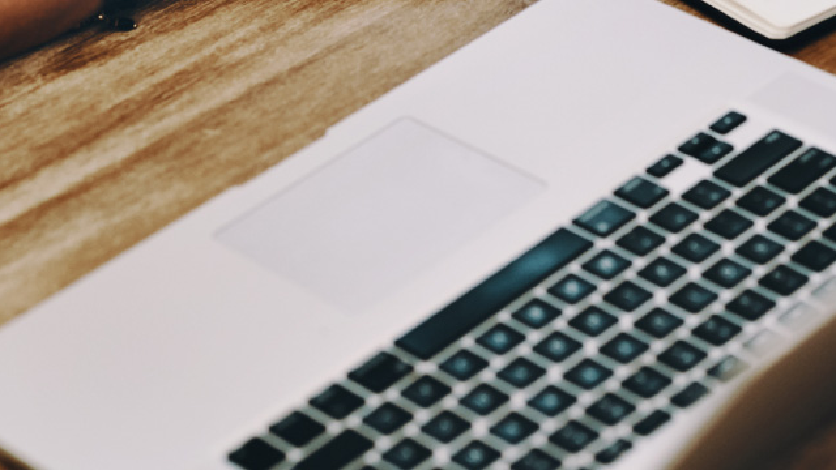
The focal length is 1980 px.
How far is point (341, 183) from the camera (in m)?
0.856
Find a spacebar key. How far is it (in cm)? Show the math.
Pixel: (493, 293)
Edge pixels: (404, 350), (581, 236)
Size in the image = sqrt((581 - 404)^2 + (350 - 236)^2) = 211 px
Actual size: about 8.2 cm
Distance from the camera = focal length * actual size / size in the image = 1980 * 8.2 / 211 = 76.9 cm
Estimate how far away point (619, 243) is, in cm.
78.8
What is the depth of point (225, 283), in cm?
79.9
